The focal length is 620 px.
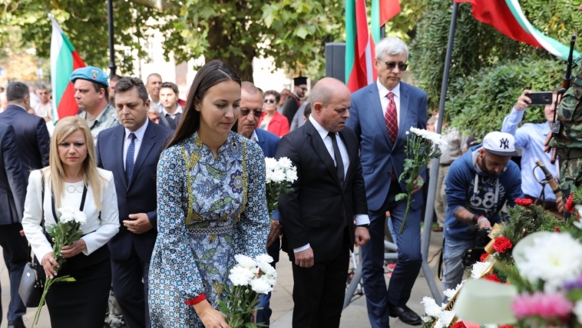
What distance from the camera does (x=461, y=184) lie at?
18.0ft

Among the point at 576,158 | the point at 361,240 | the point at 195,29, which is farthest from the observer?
the point at 195,29

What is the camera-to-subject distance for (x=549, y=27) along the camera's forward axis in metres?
5.99

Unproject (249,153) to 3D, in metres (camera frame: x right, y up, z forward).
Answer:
(-0.21, 0.05, 3.13)

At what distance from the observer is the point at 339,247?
14.6 feet

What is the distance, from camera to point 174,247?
9.40 ft

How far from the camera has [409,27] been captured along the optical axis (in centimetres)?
991

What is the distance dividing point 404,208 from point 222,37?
8254mm

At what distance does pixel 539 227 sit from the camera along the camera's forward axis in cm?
224

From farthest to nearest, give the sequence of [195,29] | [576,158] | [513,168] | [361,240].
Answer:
1. [195,29]
2. [513,168]
3. [361,240]
4. [576,158]

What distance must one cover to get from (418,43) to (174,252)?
5184 millimetres

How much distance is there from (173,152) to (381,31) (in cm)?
379

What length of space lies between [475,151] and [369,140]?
3.29 ft

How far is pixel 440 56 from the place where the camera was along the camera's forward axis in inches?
270

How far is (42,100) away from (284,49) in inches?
322

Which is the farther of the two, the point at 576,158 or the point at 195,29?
the point at 195,29

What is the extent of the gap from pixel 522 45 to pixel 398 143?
8.15ft

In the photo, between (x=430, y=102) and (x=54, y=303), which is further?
(x=430, y=102)

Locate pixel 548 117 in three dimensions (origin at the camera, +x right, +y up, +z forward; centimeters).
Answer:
(248, 45, 603)

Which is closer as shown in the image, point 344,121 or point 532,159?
point 344,121

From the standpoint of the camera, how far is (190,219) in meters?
2.95

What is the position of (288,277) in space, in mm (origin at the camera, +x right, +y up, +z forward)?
(-30, -1390, 7616)

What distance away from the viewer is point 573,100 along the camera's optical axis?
3723 mm
